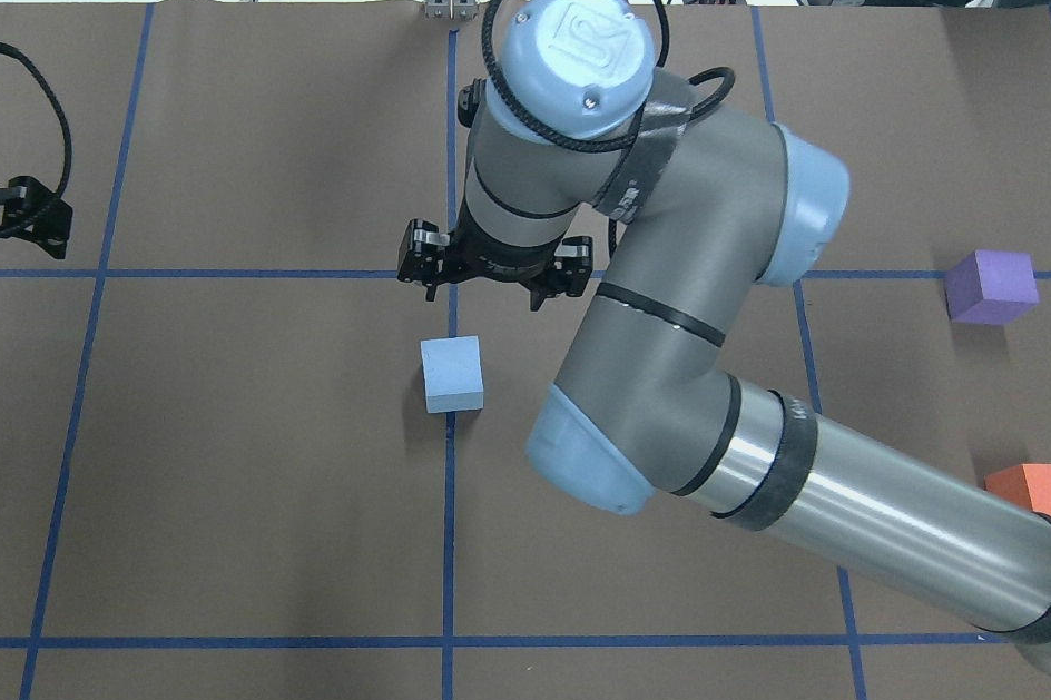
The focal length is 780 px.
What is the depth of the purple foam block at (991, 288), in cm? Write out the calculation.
Edge pixels: (991, 250), (991, 326)
Physical size ≈ 8.8 cm
Size in the image = 326 - 250 = 76 px
Distance = focal length * physical size / size in the image = 780 * 8.8 / 76 = 90.3 cm
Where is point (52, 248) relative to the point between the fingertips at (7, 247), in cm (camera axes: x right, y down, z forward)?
5.0, 0.4, -2.1
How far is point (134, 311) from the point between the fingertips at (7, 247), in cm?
22.6
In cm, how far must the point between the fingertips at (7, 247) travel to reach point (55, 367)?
22.9
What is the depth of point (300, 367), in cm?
85.7
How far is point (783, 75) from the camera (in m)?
1.01
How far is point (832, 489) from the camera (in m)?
0.41
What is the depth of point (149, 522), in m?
0.79
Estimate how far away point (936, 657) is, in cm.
76.2
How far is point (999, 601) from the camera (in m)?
0.43
